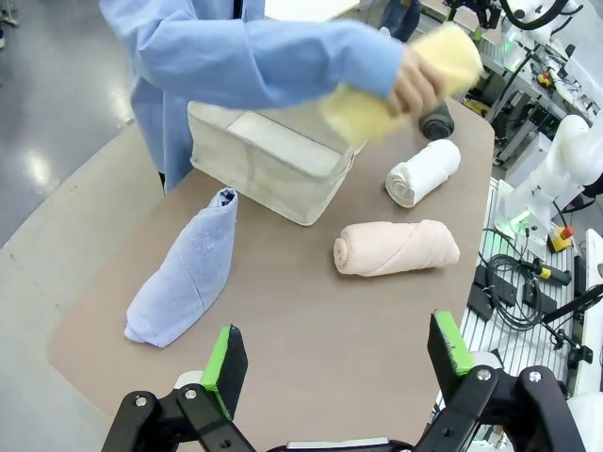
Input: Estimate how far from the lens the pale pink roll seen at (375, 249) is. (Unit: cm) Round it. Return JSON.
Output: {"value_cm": 54}
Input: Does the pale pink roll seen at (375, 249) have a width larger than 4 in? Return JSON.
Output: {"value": false}
